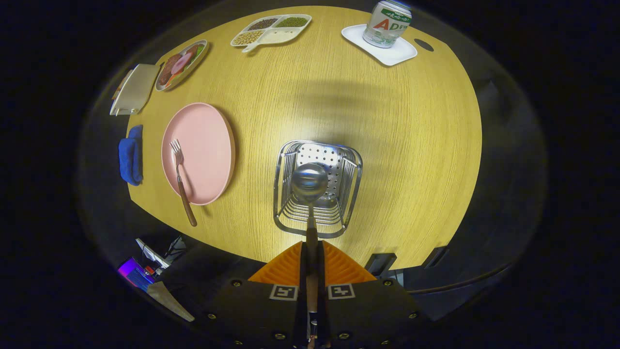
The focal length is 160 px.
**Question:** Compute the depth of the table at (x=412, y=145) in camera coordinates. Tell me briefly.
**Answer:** Depth: 21.0 centimetres.

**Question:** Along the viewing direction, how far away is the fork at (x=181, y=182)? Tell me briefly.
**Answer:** Its depth is about 23.9 centimetres.

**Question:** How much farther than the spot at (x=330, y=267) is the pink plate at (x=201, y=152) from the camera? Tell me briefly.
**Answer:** The pink plate at (x=201, y=152) is 15.7 centimetres farther back.

